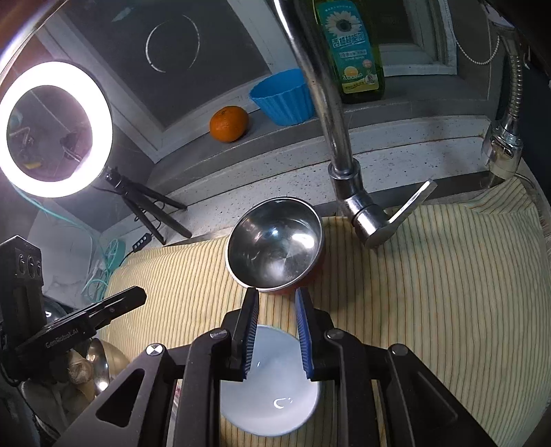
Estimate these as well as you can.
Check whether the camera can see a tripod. yes
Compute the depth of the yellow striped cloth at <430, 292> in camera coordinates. 17.7 cm
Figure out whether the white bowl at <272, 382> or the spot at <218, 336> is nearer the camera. the spot at <218, 336>
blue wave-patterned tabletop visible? no
